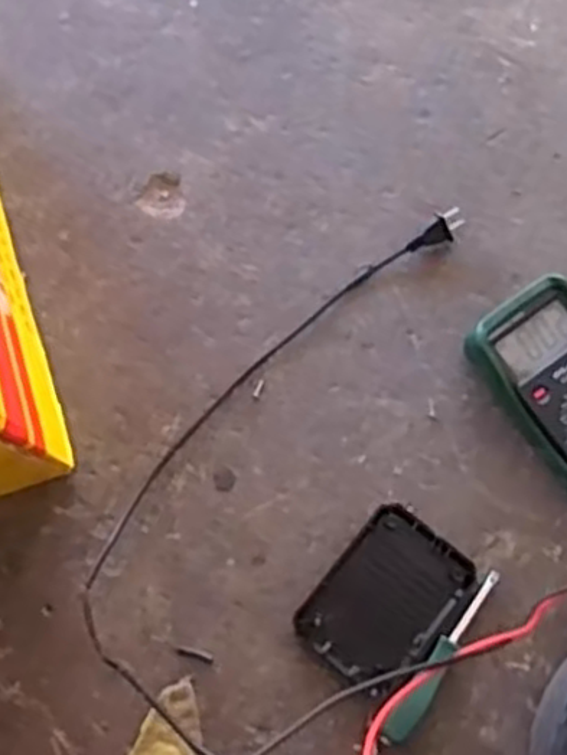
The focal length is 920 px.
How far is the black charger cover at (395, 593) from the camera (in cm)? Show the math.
Edges: (441, 536), (333, 670)
True span: about 13.3 cm
Span in the image = sqrt((441 - 333)^2 + (670 - 536)^2) = 172 px
Depth = focal length * true span / span in the image = 920 * 13.3 / 172 = 71.1 cm
